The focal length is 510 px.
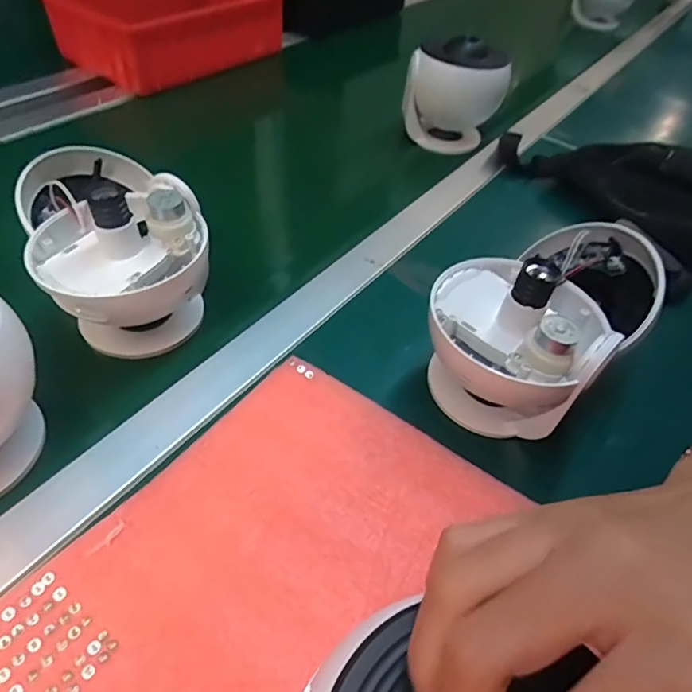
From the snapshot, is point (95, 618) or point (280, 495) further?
point (280, 495)

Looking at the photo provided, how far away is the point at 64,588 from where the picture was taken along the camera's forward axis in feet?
0.86

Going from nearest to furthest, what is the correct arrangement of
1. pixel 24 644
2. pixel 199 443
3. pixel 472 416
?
pixel 24 644
pixel 199 443
pixel 472 416

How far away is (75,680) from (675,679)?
250mm

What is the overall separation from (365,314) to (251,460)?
19.2cm

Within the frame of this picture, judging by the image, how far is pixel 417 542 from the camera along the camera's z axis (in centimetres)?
29.4

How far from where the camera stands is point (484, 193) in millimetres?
594

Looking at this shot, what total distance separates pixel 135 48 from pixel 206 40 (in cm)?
14.3

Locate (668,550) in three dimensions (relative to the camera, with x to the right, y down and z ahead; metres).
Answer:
(0.082, 0.052, 0.131)

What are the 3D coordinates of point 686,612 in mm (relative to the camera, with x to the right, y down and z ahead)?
(76, 60, 115)

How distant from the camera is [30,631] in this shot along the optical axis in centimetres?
24.9

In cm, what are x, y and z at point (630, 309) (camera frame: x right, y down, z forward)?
(22.9, -2.9, 41.1)

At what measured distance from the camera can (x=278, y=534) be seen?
28.9 cm

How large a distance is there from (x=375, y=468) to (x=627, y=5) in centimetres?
131.6

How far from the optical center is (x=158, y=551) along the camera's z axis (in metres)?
0.28

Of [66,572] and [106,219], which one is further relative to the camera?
[106,219]

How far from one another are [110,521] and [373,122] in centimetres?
129.6

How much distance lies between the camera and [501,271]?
1.225 feet

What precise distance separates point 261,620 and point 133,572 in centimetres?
7.2

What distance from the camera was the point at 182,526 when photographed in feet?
0.94

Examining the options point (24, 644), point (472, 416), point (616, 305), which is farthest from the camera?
point (616, 305)

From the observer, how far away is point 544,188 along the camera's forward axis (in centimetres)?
58.3

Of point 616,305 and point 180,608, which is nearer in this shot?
point 180,608
